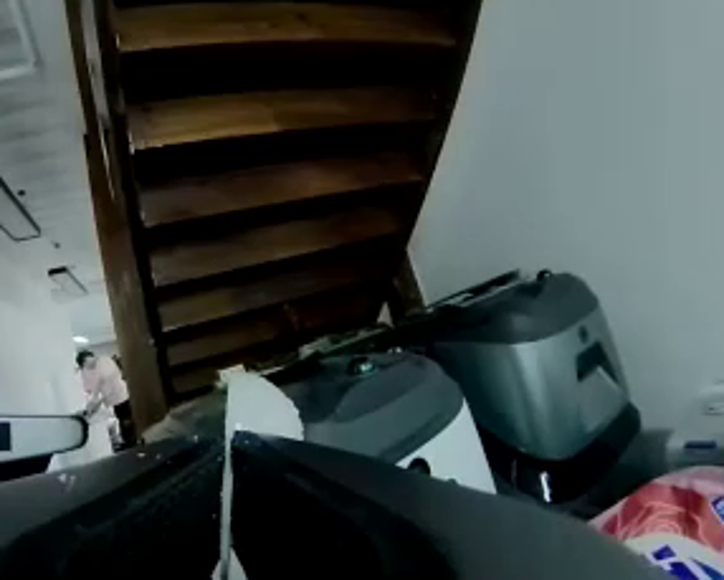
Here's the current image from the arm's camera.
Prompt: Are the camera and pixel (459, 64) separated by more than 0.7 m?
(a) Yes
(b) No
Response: a

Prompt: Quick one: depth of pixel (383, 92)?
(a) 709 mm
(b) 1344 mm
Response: b

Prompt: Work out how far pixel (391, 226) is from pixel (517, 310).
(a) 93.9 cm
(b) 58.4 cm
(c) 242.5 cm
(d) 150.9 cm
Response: a

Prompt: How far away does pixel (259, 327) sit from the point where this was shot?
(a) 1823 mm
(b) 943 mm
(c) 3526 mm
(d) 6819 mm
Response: a

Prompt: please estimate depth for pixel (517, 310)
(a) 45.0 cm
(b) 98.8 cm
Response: b

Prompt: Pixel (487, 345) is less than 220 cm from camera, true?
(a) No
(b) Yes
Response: b

